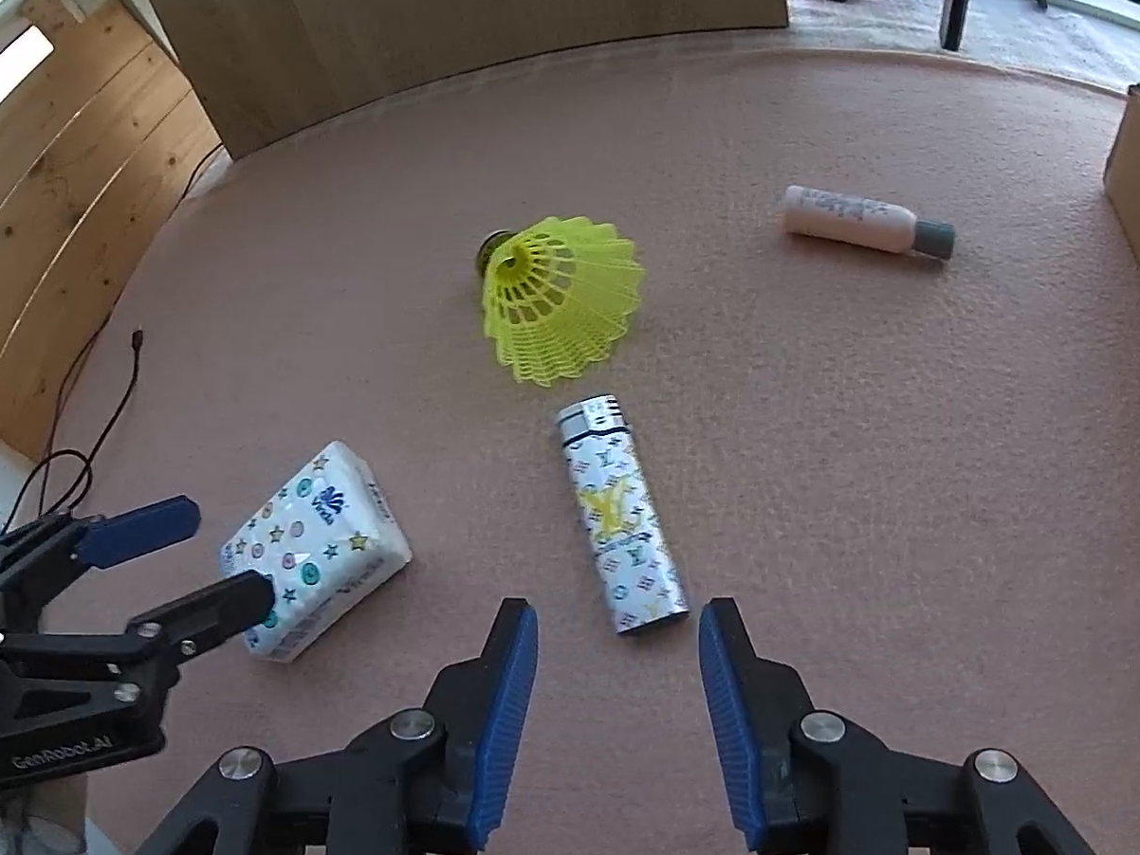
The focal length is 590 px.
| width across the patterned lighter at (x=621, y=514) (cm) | 2.3 |
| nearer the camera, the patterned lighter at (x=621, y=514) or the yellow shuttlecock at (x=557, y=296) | patterned lighter |
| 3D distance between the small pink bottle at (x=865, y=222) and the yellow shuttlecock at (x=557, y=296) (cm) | 12.6 |
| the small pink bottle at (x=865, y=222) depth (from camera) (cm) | 20.1 |
